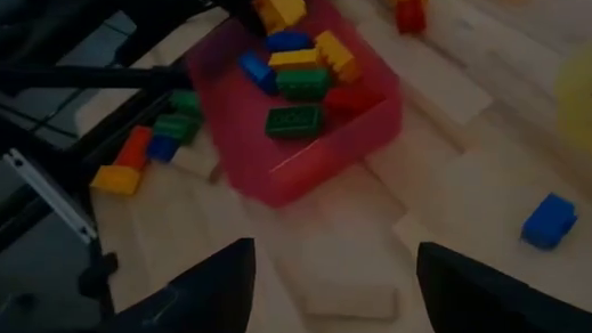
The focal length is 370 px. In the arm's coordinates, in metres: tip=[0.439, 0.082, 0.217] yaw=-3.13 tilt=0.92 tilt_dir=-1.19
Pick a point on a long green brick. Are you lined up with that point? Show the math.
Long green brick: at (303, 84)
Going straight down, the gripper lands at: (442, 330)
Offset right in the image ≈ -0.103 m
Offset up in the image ≈ 0.263 m
Image right, in the arm's axes = (cos(yaw), sin(yaw)) = (cos(-3.13), sin(-3.13)) = (-1.000, -0.012)
Image up, in the arm's axes = (-sin(yaw), cos(yaw)) = (0.012, -1.000)
Move = offset right × image right + offset up × image up = -0.103 × (-1.000, -0.012) + 0.263 × (0.012, -1.000) = (0.106, -0.262) m
Goal = tip + move = (0.439, 0.082) + (0.106, -0.262) = (0.545, -0.180) m
Distance to move = √(0.106² + (-0.262)²) = 0.283 m
Lined up (within 0.02 m)? 0.283 ≥ 0.02, so no
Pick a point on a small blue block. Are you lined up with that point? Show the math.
Small blue block: at (551, 220)
Going straight down, the gripper lands at: (442, 330)
Offset right in the image ≈ 0.091 m
Offset up in the image ≈ 0.067 m
Image right, in the arm's axes = (cos(yaw), sin(yaw)) = (cos(-3.13), sin(-3.13)) = (-1.000, -0.012)
Image up, in the arm's axes = (-sin(yaw), cos(yaw)) = (0.012, -1.000)
Move = offset right × image right + offset up × image up = 0.091 × (-1.000, -0.012) + 0.067 × (0.012, -1.000) = (-0.090, -0.068) m
Goal = tip + move = (0.439, 0.082) + (-0.090, -0.068) = (0.349, 0.014) m
Distance to move = √((-0.090)² + (-0.068)²) = 0.113 m
Lined up (within 0.02 m)? 0.113 ≥ 0.02, so no
